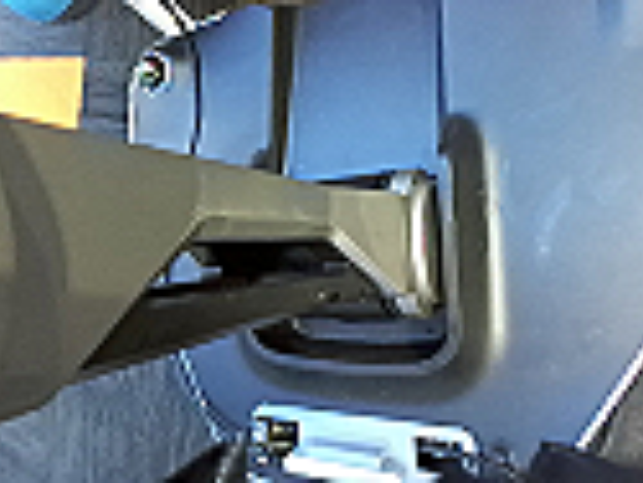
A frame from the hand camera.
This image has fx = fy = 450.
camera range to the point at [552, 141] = 38.4 centimeters
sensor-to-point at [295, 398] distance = 46.4 centimeters
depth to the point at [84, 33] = 99.8 centimeters
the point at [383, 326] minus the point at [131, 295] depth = 30.4 centimeters
